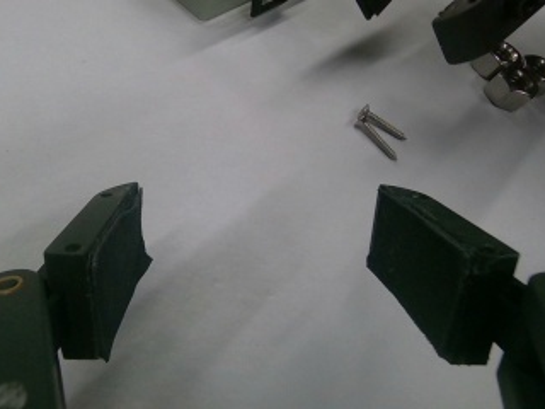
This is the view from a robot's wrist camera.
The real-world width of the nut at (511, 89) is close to 0.02 meters.
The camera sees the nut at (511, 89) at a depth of 0.19 meters.
